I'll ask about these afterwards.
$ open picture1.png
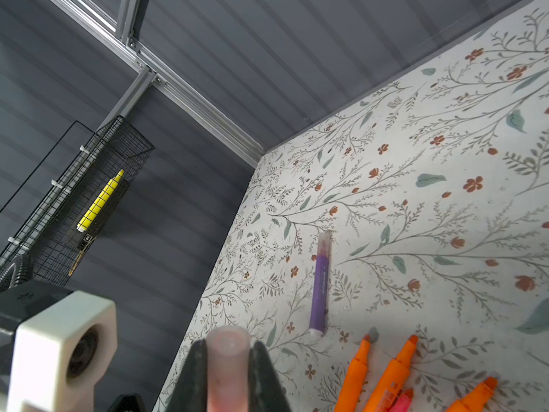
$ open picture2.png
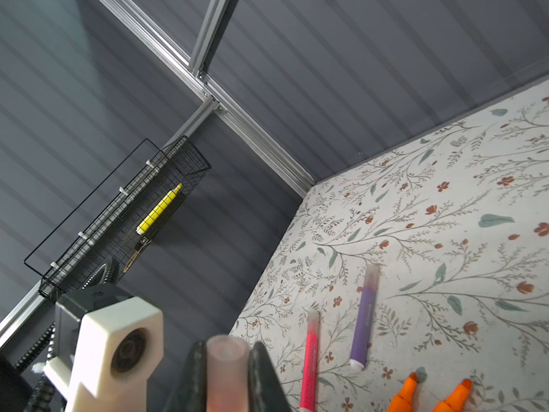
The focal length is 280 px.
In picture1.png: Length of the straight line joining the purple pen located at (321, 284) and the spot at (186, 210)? 44.5 centimeters
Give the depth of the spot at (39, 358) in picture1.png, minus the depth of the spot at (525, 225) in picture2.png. -23.0 centimeters
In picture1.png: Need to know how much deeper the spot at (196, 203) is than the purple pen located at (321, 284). 35.1 centimeters
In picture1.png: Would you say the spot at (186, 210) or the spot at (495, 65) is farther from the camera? The spot at (186, 210)
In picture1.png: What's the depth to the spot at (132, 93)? 64.1 centimeters
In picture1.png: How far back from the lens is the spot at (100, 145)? 57.7 centimeters
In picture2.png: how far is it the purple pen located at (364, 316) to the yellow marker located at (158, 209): 37.6 centimeters
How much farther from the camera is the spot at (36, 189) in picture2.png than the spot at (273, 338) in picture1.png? 12.8 centimeters
